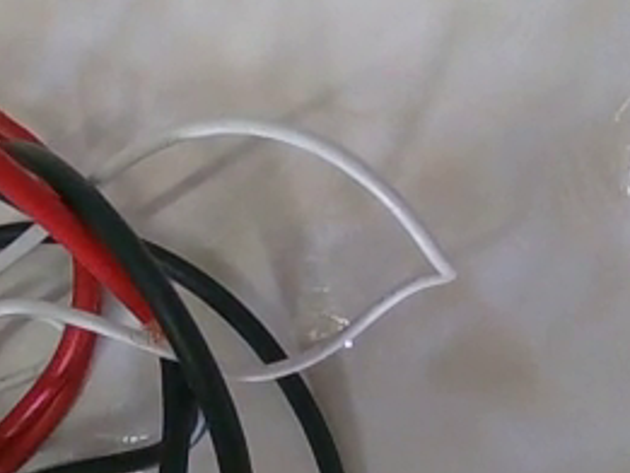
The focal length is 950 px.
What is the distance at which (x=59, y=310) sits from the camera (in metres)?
0.126

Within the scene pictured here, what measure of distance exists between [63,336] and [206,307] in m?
0.021

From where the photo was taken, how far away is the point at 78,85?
138 mm

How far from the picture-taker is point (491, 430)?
0.127 metres

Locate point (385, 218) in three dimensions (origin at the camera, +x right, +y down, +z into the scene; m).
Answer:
(0.009, -0.002, 0.129)

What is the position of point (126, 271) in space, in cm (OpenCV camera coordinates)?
(-2.0, 0.4, 10.3)

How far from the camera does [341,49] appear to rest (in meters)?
0.130

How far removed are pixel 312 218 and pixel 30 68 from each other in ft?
0.152

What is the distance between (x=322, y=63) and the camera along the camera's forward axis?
13.1 centimetres

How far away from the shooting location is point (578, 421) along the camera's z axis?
124 mm

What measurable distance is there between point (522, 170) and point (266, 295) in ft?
0.127

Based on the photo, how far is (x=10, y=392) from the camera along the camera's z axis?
5.55 inches

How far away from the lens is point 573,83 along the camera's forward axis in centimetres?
12.4

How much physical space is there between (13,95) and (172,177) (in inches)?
1.05

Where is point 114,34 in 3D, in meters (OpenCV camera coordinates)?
(-0.028, -0.028, 0.136)

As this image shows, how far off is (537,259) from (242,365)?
0.043 metres

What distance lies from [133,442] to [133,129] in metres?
0.045

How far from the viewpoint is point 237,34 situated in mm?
133
